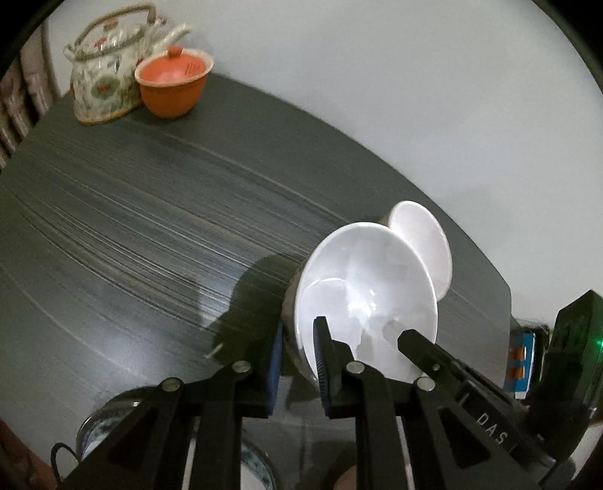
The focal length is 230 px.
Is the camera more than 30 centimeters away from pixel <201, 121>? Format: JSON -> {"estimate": false}
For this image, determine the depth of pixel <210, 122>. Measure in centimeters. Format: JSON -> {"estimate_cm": 22.7}
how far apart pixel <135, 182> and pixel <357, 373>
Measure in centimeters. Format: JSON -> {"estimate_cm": 23.5}
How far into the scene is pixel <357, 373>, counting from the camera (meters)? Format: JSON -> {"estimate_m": 0.073}
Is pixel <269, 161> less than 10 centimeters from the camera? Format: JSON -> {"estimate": false}
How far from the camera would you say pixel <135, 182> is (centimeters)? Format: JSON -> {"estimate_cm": 17.8}
